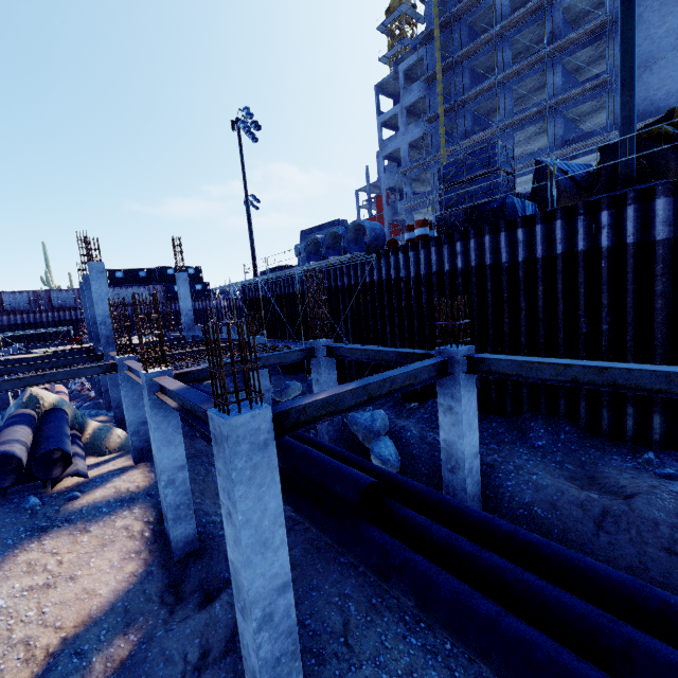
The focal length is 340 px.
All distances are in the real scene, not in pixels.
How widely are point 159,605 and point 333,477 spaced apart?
15.9 feet

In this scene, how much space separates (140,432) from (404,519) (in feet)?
33.7

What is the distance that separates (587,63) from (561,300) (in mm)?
33622

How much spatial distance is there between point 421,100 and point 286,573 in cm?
4360

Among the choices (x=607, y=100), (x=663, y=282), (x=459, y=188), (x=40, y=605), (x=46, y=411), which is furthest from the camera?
(x=607, y=100)

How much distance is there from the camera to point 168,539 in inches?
337

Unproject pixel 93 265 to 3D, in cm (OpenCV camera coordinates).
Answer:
(-1105, -332, 1527)

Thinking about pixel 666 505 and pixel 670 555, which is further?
pixel 666 505

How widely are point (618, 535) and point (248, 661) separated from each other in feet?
22.4

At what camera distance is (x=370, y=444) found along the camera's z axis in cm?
1057

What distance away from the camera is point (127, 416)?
12.0 m

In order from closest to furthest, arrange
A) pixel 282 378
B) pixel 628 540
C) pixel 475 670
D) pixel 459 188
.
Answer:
pixel 475 670
pixel 628 540
pixel 459 188
pixel 282 378

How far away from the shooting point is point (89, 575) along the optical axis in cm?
772

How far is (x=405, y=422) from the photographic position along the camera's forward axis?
40.9ft

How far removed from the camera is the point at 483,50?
106 feet

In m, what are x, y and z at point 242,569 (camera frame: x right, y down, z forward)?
(-1.22, 2.91, 4.28)

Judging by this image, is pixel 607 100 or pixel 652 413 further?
pixel 607 100

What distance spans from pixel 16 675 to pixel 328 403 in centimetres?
743

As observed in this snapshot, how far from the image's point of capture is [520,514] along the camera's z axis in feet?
24.5

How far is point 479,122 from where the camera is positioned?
3588cm

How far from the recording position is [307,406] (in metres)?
5.05

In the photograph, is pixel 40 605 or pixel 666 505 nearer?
pixel 666 505

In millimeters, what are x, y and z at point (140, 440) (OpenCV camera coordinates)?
(-7169, 3651, 12234)
